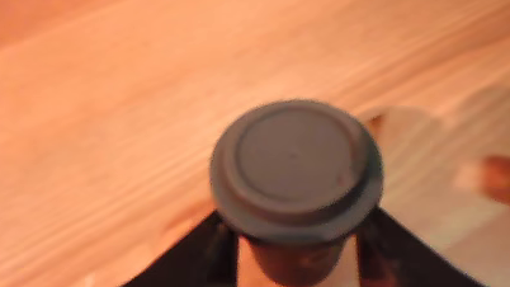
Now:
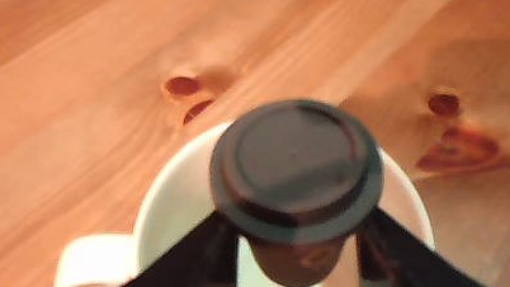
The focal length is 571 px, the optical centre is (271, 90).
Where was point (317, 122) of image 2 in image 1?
moved
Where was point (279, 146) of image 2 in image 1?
moved
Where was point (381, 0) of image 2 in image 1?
out of view
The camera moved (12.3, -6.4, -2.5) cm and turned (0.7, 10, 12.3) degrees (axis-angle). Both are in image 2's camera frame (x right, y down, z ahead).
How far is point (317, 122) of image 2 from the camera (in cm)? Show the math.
Match in image 1: it moved, so can't triangulate
Depth: about 12.1 cm
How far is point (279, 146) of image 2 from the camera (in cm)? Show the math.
Match in image 1: it moved, so can't triangulate
Depth: about 11.7 cm
